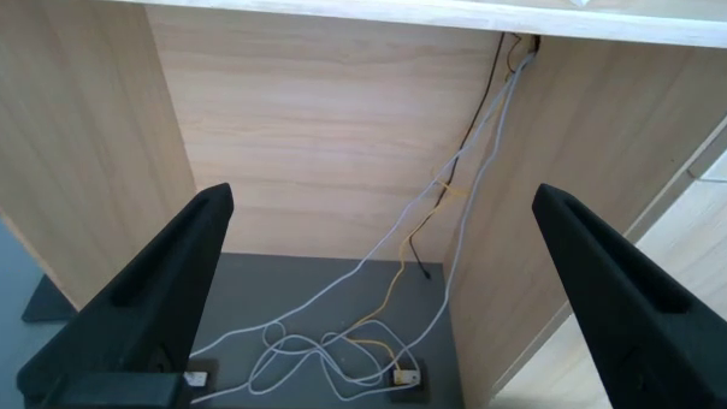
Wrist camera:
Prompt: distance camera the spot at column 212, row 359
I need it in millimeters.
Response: 1092 mm.

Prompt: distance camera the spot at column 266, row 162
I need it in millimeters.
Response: 1062 mm.

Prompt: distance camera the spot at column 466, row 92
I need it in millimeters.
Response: 919 mm.

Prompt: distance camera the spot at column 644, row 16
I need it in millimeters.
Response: 247 mm.

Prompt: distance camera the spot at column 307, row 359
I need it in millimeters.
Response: 1112 mm.

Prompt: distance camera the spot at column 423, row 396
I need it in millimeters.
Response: 1075 mm.

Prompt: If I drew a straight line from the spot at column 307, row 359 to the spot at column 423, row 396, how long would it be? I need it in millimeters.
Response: 330 mm.

